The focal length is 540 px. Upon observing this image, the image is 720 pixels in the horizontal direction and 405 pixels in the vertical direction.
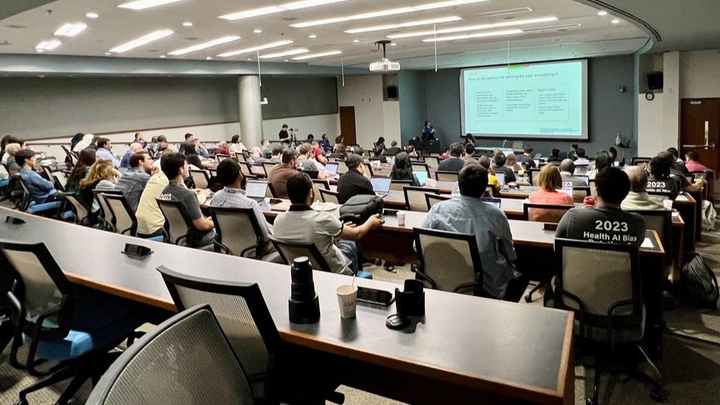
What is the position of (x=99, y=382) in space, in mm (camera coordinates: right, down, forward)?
(-537, 371, 1111)

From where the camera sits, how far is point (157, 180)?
4.60 m

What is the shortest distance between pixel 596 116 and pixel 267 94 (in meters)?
10.1

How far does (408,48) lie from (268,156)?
4.05 metres

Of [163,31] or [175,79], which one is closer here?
[163,31]

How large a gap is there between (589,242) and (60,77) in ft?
44.1

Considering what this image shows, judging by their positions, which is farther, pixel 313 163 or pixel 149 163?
pixel 313 163

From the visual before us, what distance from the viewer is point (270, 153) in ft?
35.1

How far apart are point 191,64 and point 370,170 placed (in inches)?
292

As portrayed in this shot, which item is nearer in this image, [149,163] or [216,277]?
[216,277]

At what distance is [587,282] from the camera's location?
2750 millimetres

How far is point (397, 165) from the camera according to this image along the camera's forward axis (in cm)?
612

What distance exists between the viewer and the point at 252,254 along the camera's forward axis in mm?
3820

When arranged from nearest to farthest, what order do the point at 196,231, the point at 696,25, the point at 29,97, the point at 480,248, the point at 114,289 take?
the point at 114,289, the point at 480,248, the point at 196,231, the point at 696,25, the point at 29,97

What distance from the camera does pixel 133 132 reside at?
1439 cm

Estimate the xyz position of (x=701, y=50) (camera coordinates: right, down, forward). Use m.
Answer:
(7.37, -3.28, 11.64)

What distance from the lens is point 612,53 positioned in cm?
1384

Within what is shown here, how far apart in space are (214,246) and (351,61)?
11.5 m

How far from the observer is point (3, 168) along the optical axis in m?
8.82

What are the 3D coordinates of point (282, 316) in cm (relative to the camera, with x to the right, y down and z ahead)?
(-29, 43, 204)

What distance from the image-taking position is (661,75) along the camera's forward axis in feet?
40.0

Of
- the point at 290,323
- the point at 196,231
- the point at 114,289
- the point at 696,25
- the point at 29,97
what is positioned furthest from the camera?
the point at 29,97

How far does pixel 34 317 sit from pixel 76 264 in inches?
16.3
